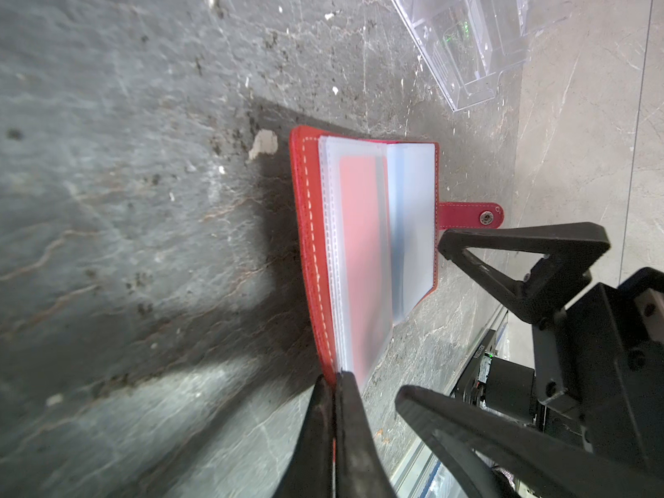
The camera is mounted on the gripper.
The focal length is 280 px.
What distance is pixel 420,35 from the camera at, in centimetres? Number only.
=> 17.0
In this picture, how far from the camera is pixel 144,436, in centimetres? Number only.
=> 7.4
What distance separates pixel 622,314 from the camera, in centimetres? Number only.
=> 13.5
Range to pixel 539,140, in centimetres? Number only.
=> 57.0
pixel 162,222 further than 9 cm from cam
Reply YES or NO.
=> NO
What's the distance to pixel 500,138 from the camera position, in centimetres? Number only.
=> 41.2
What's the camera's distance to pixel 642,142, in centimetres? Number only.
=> 48.0
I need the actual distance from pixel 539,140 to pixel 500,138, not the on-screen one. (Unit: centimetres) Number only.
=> 24.6
